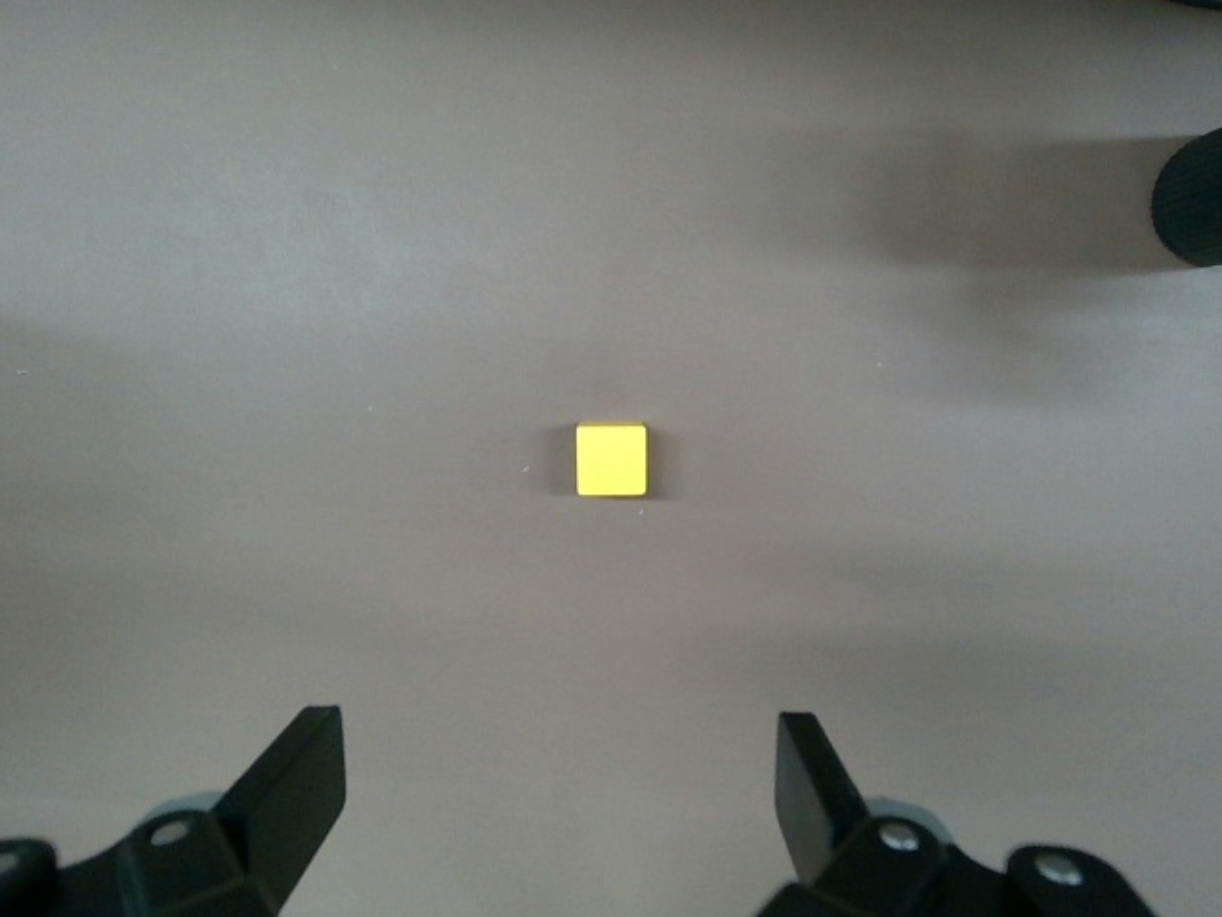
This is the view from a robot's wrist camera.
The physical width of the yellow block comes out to five centimetres.
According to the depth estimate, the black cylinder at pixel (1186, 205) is fifty-two centimetres from the camera.
